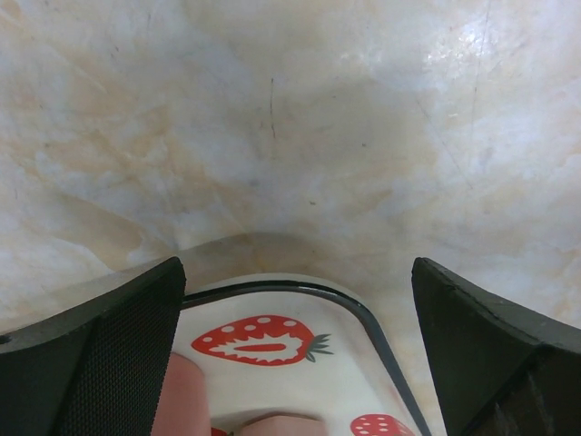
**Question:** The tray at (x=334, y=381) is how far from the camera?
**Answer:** Roughly 22.5 cm

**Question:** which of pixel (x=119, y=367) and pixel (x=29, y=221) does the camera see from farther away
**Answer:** Pixel (x=29, y=221)

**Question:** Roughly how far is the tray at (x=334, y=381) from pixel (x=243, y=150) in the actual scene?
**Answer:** Roughly 15.7 cm

